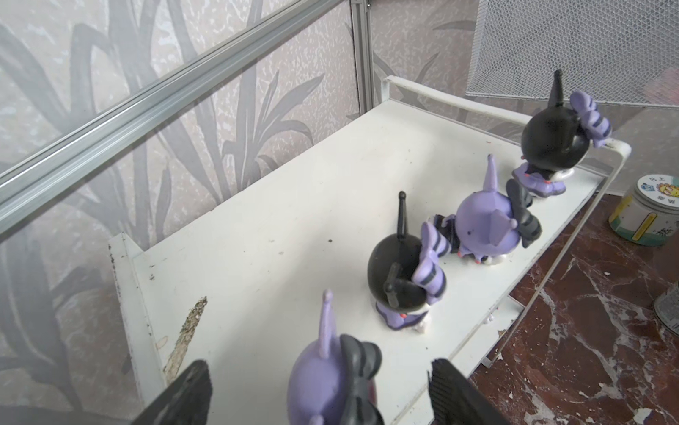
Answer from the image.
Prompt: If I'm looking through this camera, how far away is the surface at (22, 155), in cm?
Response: about 24.1 cm

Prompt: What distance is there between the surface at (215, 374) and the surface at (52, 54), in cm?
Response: about 30.8 cm

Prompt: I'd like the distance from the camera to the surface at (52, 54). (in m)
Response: about 0.244 m

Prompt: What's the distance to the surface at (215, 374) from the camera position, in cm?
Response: about 15.1 cm

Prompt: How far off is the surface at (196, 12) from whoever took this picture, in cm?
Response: about 35.4 cm

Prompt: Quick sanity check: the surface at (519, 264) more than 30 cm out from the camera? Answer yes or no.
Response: no

